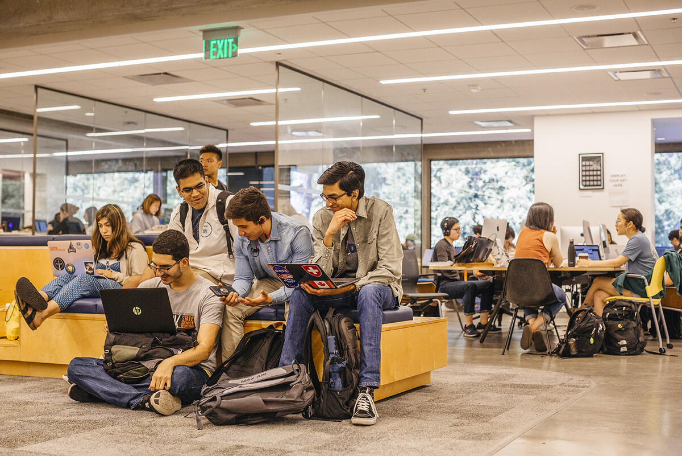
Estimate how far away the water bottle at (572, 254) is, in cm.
725.0
